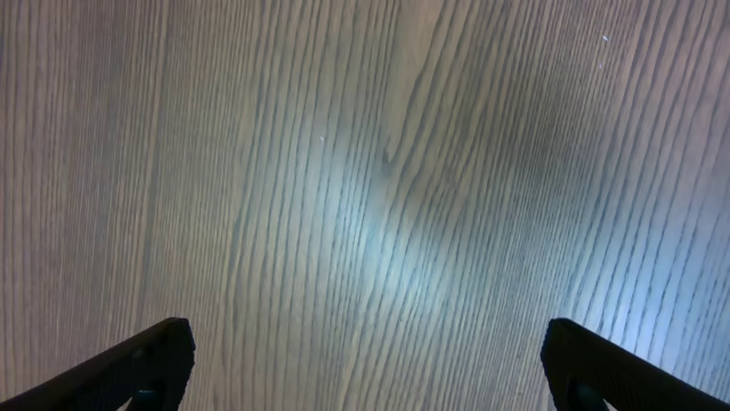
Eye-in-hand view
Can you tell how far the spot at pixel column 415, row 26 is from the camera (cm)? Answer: 28.5 cm
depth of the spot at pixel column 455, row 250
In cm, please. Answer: 30.0 cm
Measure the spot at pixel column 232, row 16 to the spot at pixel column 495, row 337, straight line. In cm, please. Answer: 34.2 cm
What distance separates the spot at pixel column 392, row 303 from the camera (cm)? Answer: 31.2 cm
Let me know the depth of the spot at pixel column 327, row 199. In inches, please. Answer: 12.2 in
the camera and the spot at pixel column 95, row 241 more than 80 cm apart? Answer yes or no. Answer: no
